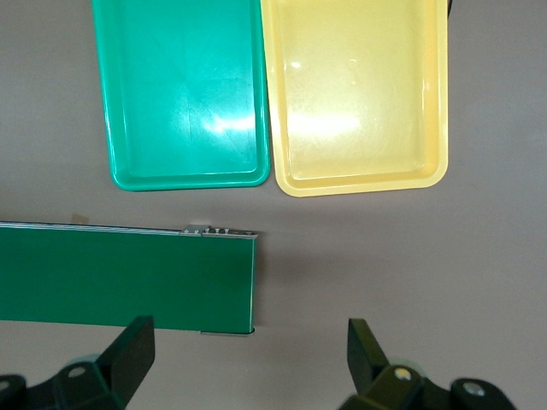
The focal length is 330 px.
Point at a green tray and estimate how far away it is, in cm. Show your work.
Position in the image: (181, 61)
Edge pixels: (102, 97), (265, 87)
Size in pixels = √((265 − 102)² + (97 − 87)²) = 163 px
Physical size ≈ 25.0 cm
Depth = focal length × physical size / size in pixels = 330 × 25.0 / 163 = 50.6 cm
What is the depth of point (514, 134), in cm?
51.8
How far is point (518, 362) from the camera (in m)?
0.573
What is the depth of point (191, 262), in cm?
48.9
